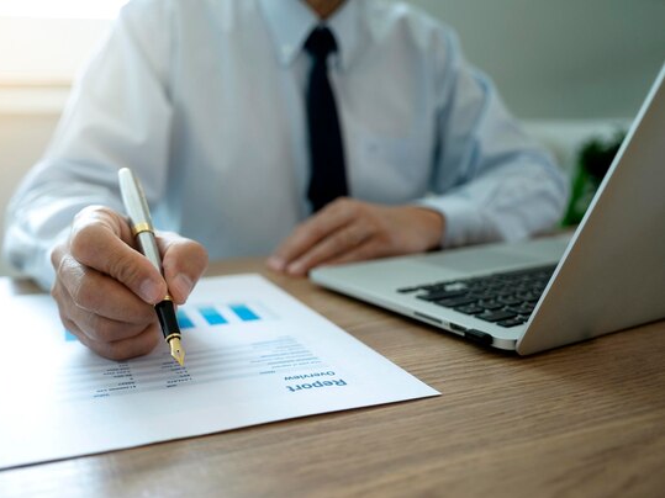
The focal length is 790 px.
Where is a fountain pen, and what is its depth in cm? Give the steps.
Location: (151, 254)
Edge pixels: (123, 168), (180, 365)
Size in the image = sqrt((180 - 123)**2 + (365 - 168)**2) = 205 px
Physical size ~ 12.5 cm
Distance = focal length * physical size / size in the image = 790 * 12.5 / 205 = 48.2 cm
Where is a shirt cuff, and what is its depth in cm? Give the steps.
Location: (460, 221)
Edge pixels: (422, 199), (491, 240)
Size in the image = sqrt((491 - 422)**2 + (240 - 199)**2) = 80 px
Physical size ~ 7.9 cm
Distance = focal length * physical size / size in the image = 790 * 7.9 / 80 = 78.0 cm
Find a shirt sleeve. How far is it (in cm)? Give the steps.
Location: (486, 159)
Edge pixels: (437, 38), (518, 238)
Size in the image = sqrt((518 - 437)**2 + (238 - 38)**2) = 216 px
Physical size ~ 25.6 cm
Distance = focal length * physical size / size in the image = 790 * 25.6 / 216 = 93.6 cm
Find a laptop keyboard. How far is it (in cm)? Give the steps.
Location: (490, 295)
Edge pixels: (397, 291), (543, 290)
Size in the image = sqrt((543 - 397)**2 + (291 - 290)**2) = 146 px
Physical size ~ 9.5 cm
Distance = focal length * physical size / size in the image = 790 * 9.5 / 146 = 51.4 cm
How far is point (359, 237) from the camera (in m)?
0.68
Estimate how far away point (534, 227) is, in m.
0.84
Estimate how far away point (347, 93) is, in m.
0.92
